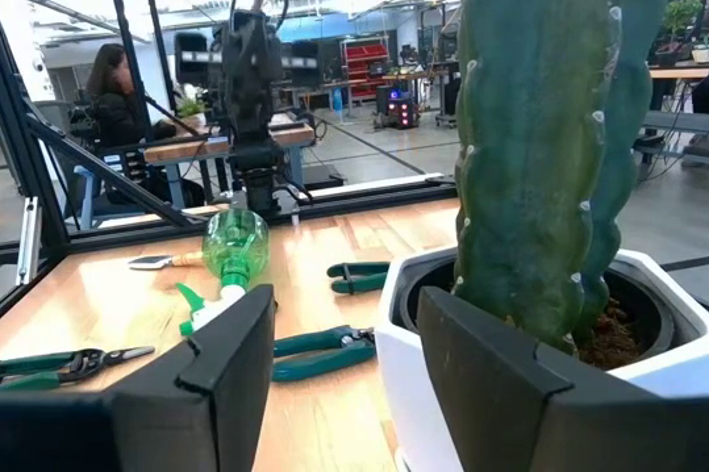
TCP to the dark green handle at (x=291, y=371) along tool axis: 20.3cm
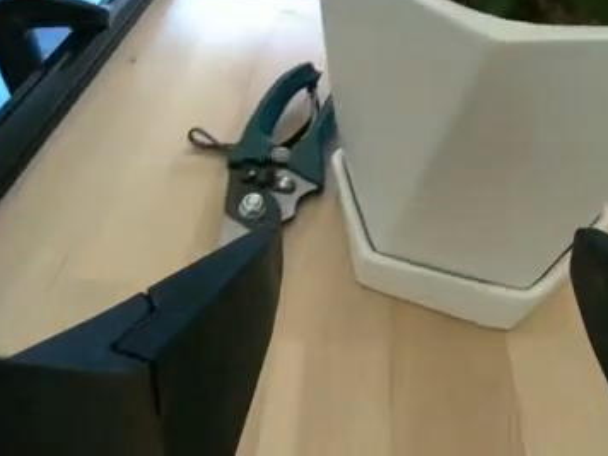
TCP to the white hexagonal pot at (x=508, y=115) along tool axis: 5.7cm
